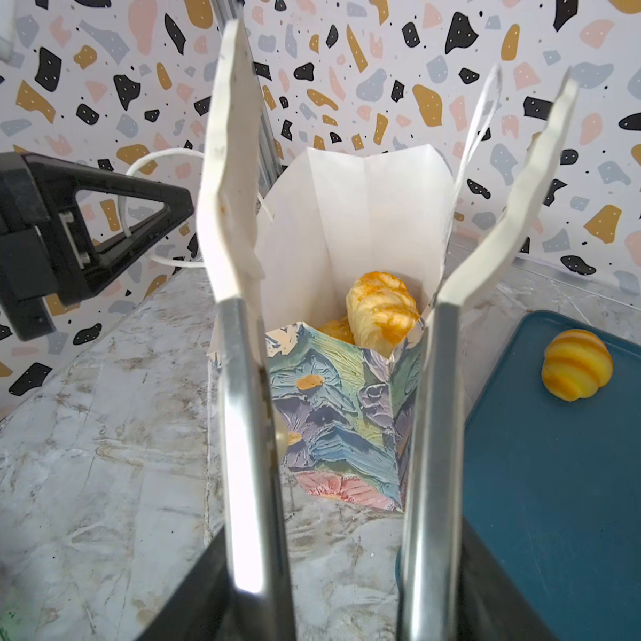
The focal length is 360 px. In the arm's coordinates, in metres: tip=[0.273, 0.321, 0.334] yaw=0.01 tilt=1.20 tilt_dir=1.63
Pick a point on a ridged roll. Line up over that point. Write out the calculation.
Ridged roll: at (576, 364)
Where the gripper would land: (388, 618)
Error right in the picture ≈ 0.231 m
Error up in the picture ≈ 0.206 m
Picture right, in the arm's axes = (cos(yaw), sin(yaw)) = (cos(0.01), sin(0.01)) = (1.000, 0.010)
Picture up, in the arm's axes = (-sin(yaw), cos(yaw)) = (-0.010, 1.000)
Move = error right * picture right + error up * picture up = 0.231 * (1.000, 0.010) + 0.206 * (-0.010, 1.000) = (0.229, 0.208) m
Target = tip + move = (0.273, 0.321) + (0.229, 0.208) = (0.502, 0.529) m
Distance to move = sqrt(0.229^2 + 0.208^2) = 0.309 m
Lined up already (within 0.02 m)? 0.309 >= 0.02, so no
